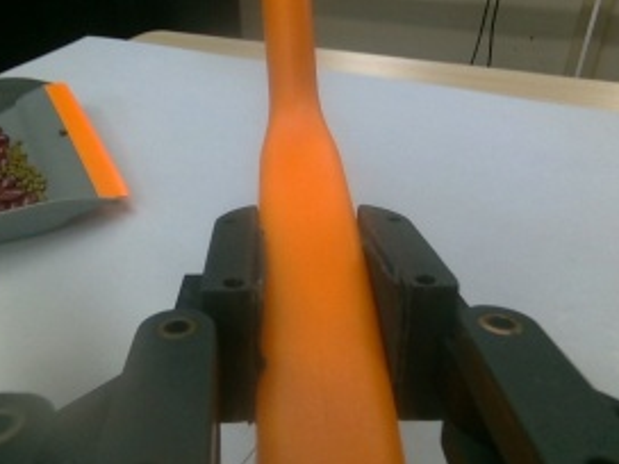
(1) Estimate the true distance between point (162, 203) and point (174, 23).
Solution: Around 44.3 inches.
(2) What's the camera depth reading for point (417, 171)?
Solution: Around 11.6 inches.
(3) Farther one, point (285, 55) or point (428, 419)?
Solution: Point (285, 55).
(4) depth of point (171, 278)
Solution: Around 9.2 inches.
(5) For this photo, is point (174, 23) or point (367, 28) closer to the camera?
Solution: Point (174, 23).
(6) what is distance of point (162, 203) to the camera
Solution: Around 11.2 inches.
